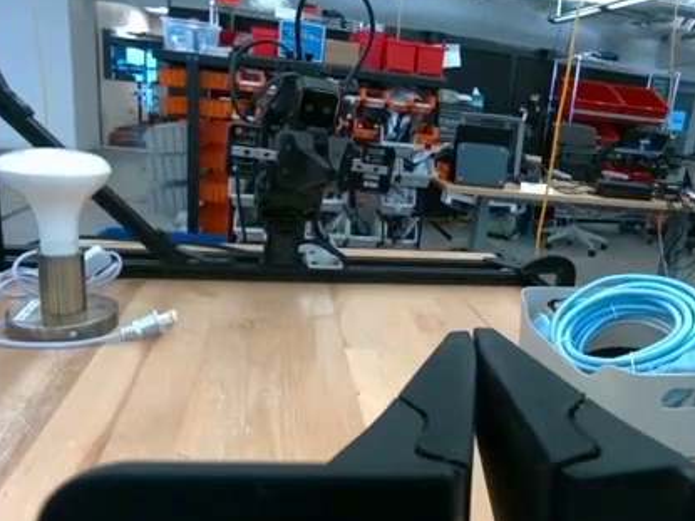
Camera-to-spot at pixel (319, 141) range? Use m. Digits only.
0.59
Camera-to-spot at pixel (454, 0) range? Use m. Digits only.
4.87
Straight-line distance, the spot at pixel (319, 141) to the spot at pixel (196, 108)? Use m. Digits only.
2.31
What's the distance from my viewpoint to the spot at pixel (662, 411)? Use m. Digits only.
0.38
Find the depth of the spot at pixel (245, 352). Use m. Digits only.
0.56
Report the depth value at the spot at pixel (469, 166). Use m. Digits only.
2.37
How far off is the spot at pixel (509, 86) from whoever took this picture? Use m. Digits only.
4.02
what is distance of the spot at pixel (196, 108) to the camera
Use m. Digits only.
2.71
